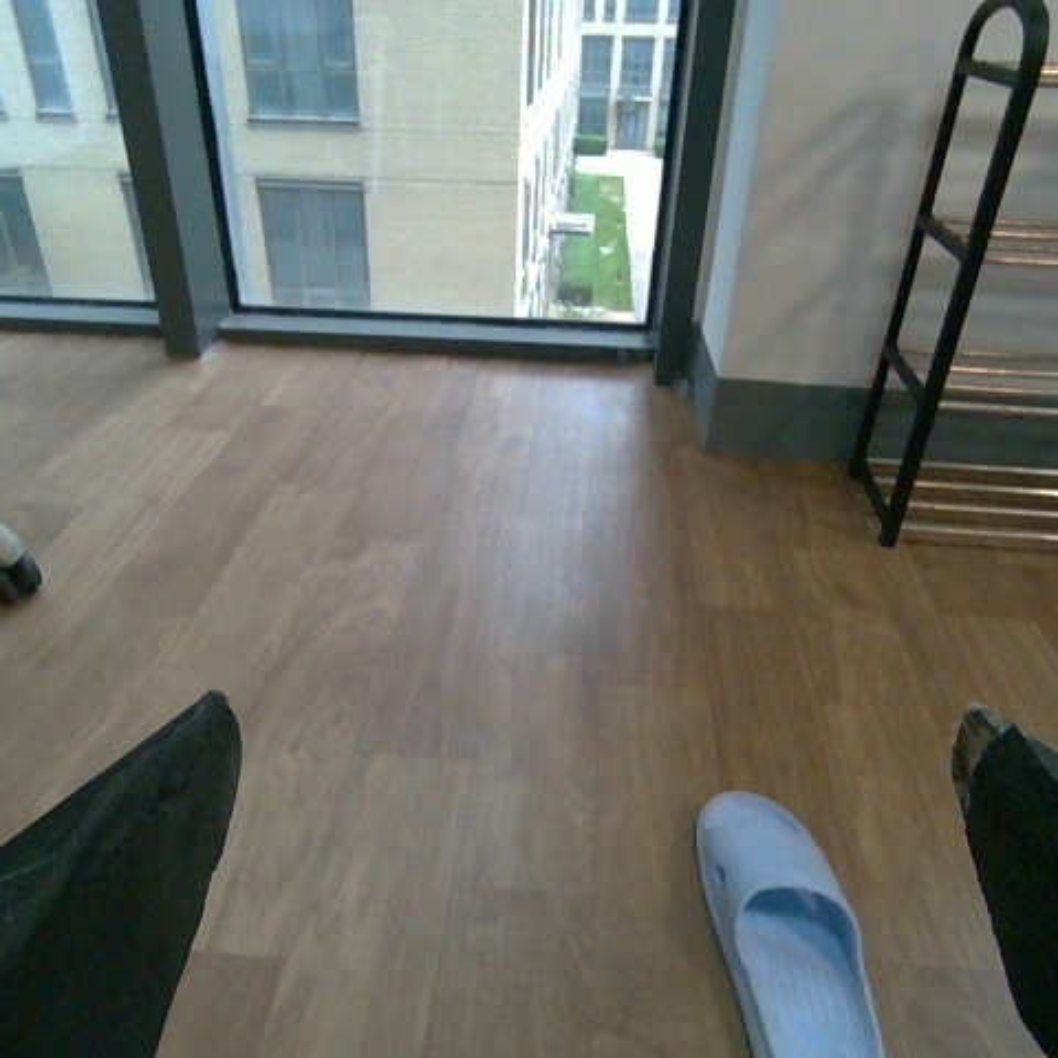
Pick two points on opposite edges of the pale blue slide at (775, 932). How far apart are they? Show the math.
Actual size ≈ 9.1 cm
Endpoints: (723, 948), (849, 910)
Size in pixels = √((849 − 723)² + (948 − 910)²) = 132 px
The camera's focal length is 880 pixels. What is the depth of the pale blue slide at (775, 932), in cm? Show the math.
Depth = focal length × actual size ÷ size in pixels = 880 × 9.1 ÷ 132 = 60.7 cm
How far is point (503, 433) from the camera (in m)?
1.271
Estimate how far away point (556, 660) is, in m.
0.862
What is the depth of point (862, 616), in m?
0.931
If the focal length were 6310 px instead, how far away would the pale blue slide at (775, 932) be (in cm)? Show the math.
Depth = focal length × actual size ÷ size in pixels = 6310 × 9.1 ÷ 132 = 435.0 cm
